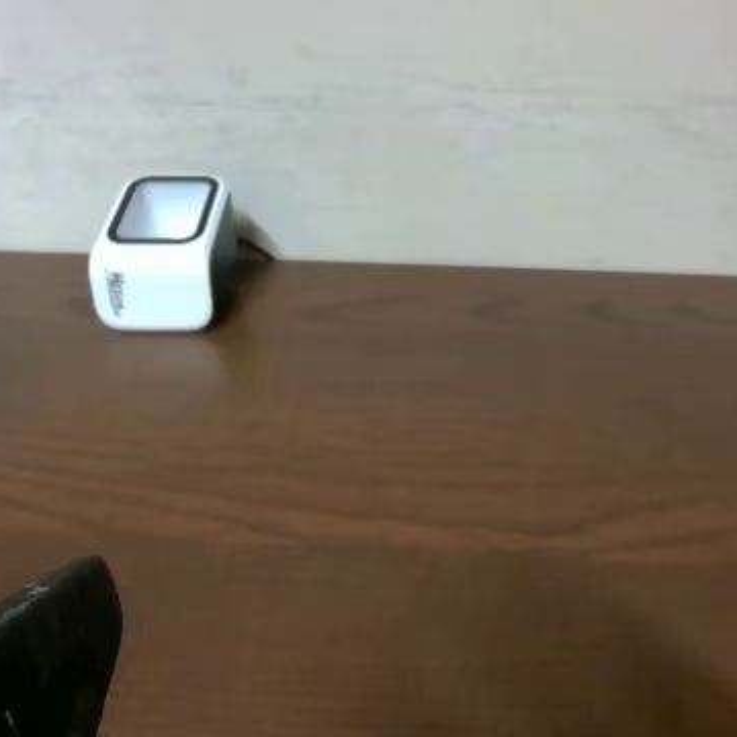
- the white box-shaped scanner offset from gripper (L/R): left: 203 mm
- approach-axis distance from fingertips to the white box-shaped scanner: 396 mm
